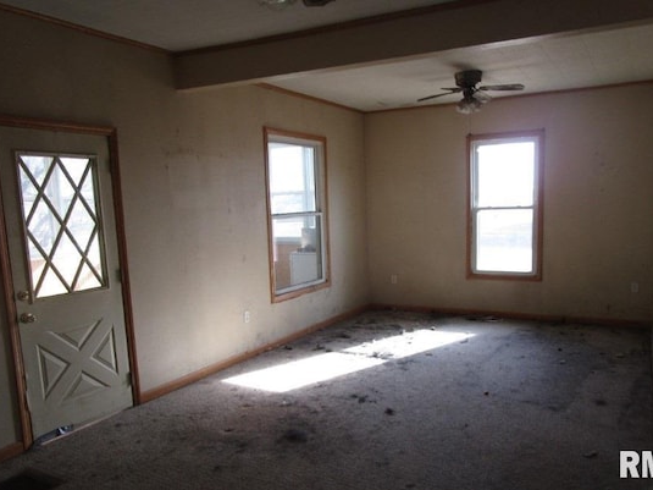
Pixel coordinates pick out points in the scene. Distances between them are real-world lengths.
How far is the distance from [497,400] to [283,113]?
3.40 m

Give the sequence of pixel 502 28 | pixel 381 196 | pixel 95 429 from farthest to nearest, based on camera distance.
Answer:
pixel 381 196, pixel 95 429, pixel 502 28

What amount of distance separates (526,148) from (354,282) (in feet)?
8.68

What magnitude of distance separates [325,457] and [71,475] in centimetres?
143

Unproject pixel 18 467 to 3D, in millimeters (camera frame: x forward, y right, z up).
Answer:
(3027, -1774, -1283)

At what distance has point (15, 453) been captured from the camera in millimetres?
3148

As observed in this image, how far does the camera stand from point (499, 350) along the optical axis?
4.84 meters

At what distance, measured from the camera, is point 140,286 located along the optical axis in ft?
12.8

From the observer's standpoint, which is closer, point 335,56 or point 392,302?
point 335,56

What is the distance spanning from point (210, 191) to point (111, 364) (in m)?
1.61

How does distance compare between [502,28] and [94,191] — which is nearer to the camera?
[502,28]

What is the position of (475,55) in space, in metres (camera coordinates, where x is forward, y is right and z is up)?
(4.06, 1.19, 1.51)

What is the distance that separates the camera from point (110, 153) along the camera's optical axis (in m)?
3.66

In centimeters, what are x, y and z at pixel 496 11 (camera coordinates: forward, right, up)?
(296, 99, 136)

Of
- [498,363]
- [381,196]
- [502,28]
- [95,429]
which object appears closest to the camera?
[502,28]

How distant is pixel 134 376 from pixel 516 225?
4.44m

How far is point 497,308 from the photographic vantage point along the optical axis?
6.15 metres

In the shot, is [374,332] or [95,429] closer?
[95,429]

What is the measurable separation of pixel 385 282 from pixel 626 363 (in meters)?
3.17

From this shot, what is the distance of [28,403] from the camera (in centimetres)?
321

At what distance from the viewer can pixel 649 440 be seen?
2.97 metres

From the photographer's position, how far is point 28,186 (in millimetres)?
3199

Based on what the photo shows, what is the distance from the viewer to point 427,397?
377 centimetres
